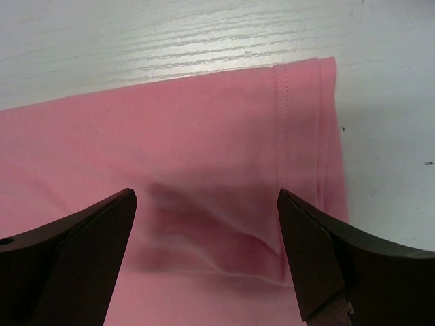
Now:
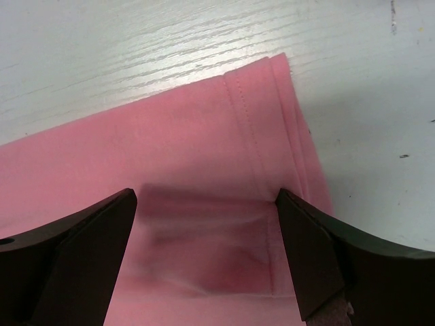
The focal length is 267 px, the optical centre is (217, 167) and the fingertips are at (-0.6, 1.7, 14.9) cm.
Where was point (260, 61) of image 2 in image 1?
[310, 60]
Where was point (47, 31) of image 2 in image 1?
out of view
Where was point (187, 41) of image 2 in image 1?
[240, 27]
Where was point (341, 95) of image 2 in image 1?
[379, 99]
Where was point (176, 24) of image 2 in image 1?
[232, 10]
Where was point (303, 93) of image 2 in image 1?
[343, 91]
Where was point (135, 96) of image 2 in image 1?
[181, 74]
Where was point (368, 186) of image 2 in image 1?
[390, 187]
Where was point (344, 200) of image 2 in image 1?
[366, 198]
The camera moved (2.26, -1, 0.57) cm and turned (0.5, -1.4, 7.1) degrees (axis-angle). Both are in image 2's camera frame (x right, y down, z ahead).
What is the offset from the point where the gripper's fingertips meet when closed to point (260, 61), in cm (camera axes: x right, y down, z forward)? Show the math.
In image 1: (310, 60)
Lens distortion: small
Without the rotation = (310, 60) rotated by (-0.5, 1.4, -7.1) degrees = (303, 51)
Shift in x = 303 - 260 = 43 px
Pixels from centre = 303 - 217 = 86 px
Depth = (focal length * move right - pixels from centre * move ahead) / shift = (267 * 2.26 - 86 * 0.57) / 43 = (603.42 - 49.02) / 43 = 554.4 / 43 = 12.9 cm
Right of the camera = (x - centre x) * depth / focal length = (260 - 217) * 12.9 / 267 = 2.1 cm
Down from the camera = (y - centre y) * depth / focal length = (61 - 167) * 12.9 / 267 = -5.1 cm
From the fingertips = (right, down, depth) - fingertips = (2.1, -5.1, 12.9) - (-0.6, 1.7, 14.9) = (2.7, -6.8, -2.0) cm
Between the fingers? no
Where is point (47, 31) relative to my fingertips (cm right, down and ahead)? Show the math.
In image 1: out of view, so can't triangulate
Depth by eye ≈ 14.6 cm
Right of the camera ≈ -9.5 cm
Down from the camera ≈ -7.5 cm
From the fingertips = (right, down, depth) - fingertips = (-9.5, -7.5, 14.6) - (-0.6, 1.7, 14.9) = (-8.9, -9.2, -0.3) cm
Between the fingers? no
